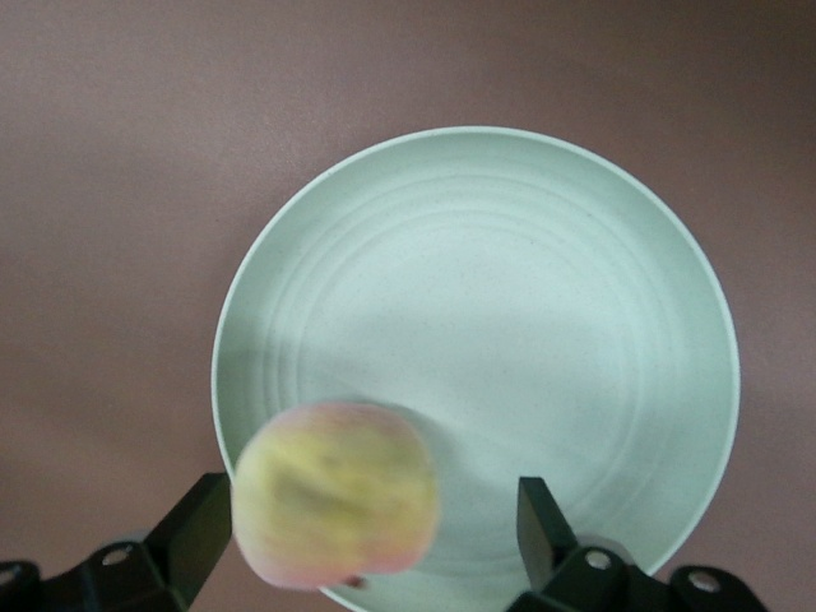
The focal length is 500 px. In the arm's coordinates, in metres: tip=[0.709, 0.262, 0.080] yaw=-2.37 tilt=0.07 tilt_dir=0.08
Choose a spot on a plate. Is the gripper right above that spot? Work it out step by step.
Plate: at (482, 281)
Spot straight below the gripper: (392, 436)
Error right in the picture: about 0.042 m
Error up in the picture: about 0.068 m
Picture right, in the arm's axes = (cos(yaw), sin(yaw)) = (cos(-2.37), sin(-2.37)) = (-0.717, -0.697)
Picture up, in the arm's axes = (-sin(yaw), cos(yaw)) = (0.697, -0.717)
Move = error right * picture right + error up * picture up = 0.042 * (-0.717, -0.697) + 0.068 * (0.697, -0.717) = (0.017, -0.078) m
Goal = tip + move = (0.709, 0.262) + (0.017, -0.078) = (0.726, 0.184) m
Distance to move = sqrt(0.017^2 + (-0.078)^2) = 0.080 m
Lined up (within 0.02 m)? 0.080 >= 0.02, so no
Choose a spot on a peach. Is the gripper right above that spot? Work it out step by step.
Peach: at (335, 496)
Spot straight below the gripper: (392, 436)
Error right in the picture: about -0.019 m
Error up in the picture: about -0.014 m
Picture right, in the arm's axes = (cos(yaw), sin(yaw)) = (cos(-2.37), sin(-2.37)) = (-0.717, -0.697)
Picture up, in the arm's axes = (-sin(yaw), cos(yaw)) = (0.697, -0.717)
Move = error right * picture right + error up * picture up = -0.019 * (-0.717, -0.697) + (-0.014) * (0.697, -0.717) = (0.004, 0.023) m
Goal = tip + move = (0.709, 0.262) + (0.004, 0.023) = (0.713, 0.285) m
Distance to move = sqrt(0.004^2 + 0.023^2) = 0.023 m
Lined up (within 0.02 m)? 0.023 >= 0.02, so no
